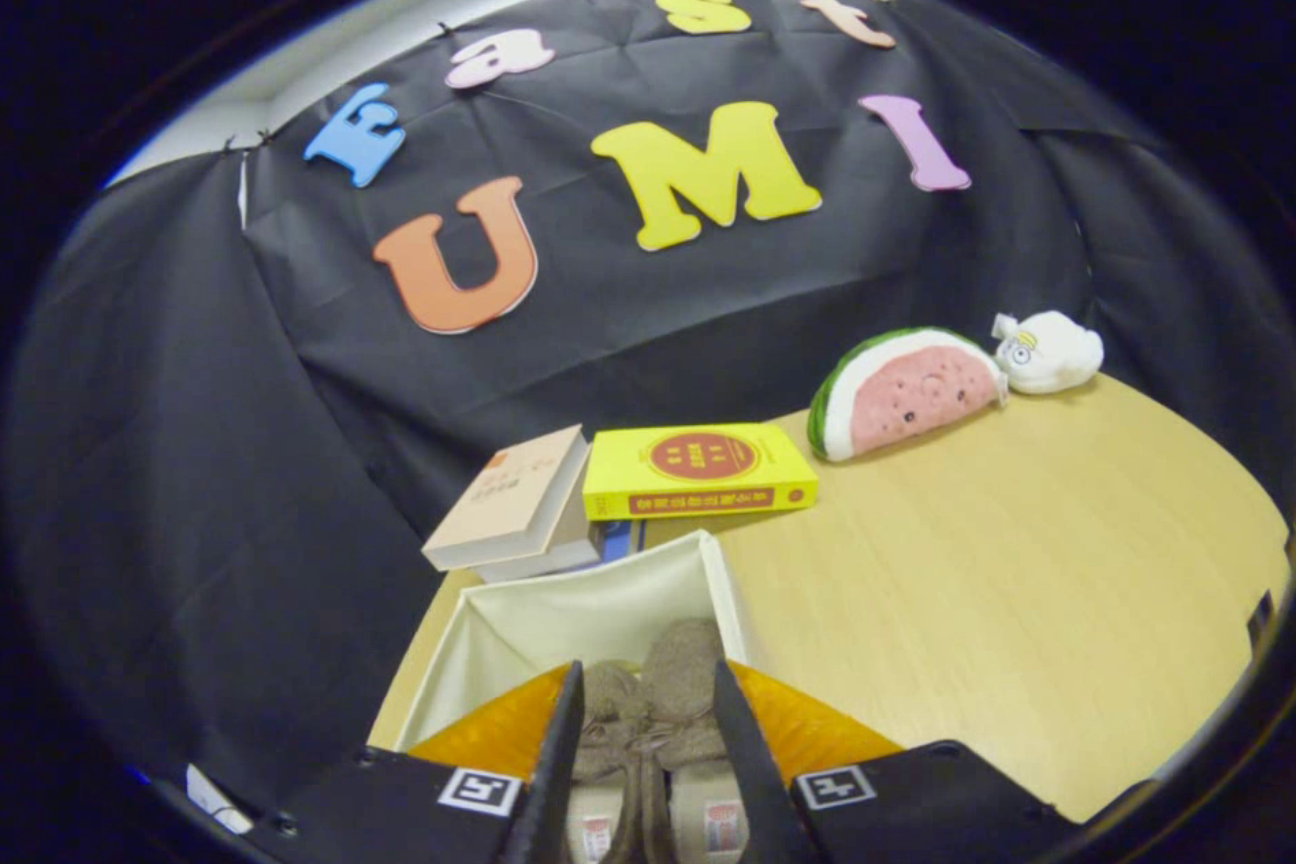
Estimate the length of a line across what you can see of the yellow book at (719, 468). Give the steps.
True span ≈ 25.9 cm
Endpoints: (587, 476), (808, 464)
Apparent span = √((808 - 587)² + (476 - 464)²) = 221 px
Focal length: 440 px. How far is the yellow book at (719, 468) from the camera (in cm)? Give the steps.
Depth = focal length · true span / apparent span = 440 · 25.9 / 221 = 51.6 cm
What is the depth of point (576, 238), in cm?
65.8
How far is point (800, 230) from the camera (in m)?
0.647
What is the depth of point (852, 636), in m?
0.325
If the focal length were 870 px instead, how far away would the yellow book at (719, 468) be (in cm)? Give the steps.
Depth = focal length · true span / apparent span = 870 · 25.9 / 221 = 102.0 cm
